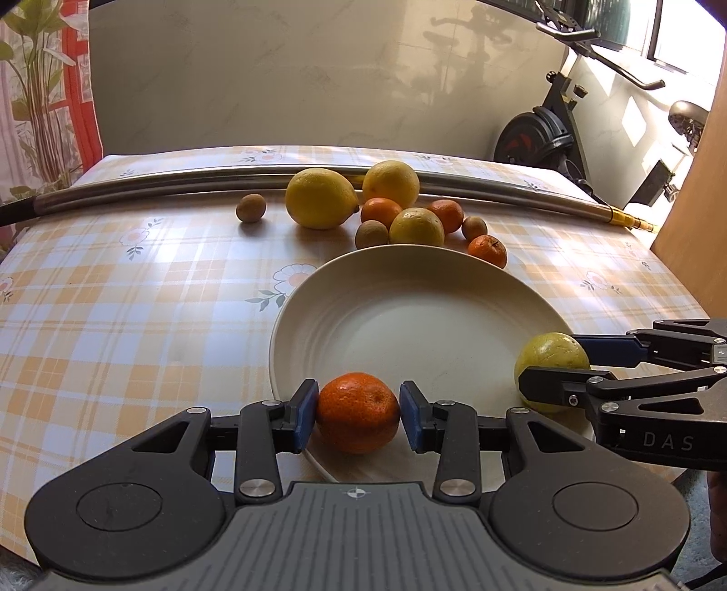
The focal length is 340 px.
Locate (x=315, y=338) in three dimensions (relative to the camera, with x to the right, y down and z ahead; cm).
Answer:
(-2.5, 1.9, 20.1)

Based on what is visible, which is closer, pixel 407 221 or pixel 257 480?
pixel 257 480

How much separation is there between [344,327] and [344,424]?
3.82 inches

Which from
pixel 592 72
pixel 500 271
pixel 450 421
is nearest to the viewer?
pixel 450 421

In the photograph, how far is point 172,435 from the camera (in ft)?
0.26

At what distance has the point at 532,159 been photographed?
3.676ft

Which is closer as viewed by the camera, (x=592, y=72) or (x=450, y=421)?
(x=450, y=421)

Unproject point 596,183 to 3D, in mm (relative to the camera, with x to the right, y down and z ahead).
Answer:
(989, -511, 1082)

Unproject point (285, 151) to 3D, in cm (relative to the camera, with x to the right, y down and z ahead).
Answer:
(-10.9, -23.5, 46.7)

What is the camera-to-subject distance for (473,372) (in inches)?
8.02

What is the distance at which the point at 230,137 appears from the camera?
1.29 m

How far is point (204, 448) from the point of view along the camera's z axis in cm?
8.0

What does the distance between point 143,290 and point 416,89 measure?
4.783ft

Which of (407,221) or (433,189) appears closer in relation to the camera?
(407,221)

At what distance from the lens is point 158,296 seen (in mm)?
224

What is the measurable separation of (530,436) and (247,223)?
0.29 metres

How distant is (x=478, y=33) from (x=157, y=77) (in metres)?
1.41

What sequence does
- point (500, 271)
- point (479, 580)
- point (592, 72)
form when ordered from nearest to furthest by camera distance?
point (479, 580)
point (500, 271)
point (592, 72)

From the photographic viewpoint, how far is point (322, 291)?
0.22m

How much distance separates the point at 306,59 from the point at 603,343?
1.45 meters

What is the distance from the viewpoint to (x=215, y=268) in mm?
253

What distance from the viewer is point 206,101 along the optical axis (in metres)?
1.15

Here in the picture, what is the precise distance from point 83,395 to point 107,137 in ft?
5.33
